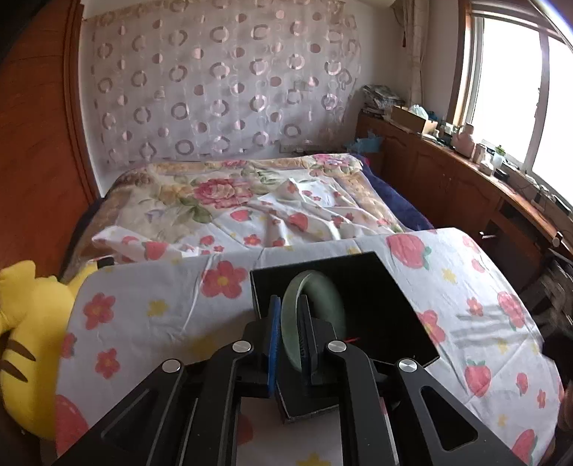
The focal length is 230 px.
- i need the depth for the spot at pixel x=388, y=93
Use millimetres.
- Approximately 1709 millimeters.
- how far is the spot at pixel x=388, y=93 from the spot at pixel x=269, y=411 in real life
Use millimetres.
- Approximately 2357 millimeters.
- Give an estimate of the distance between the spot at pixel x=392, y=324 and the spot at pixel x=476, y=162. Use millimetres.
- Approximately 1599 millimeters.
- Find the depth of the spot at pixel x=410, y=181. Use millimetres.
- Approximately 1493 millimeters.
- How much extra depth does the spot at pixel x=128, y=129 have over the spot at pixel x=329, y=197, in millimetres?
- Approximately 438 millimeters.
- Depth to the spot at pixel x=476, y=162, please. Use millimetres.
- Approximately 1094 millimeters.
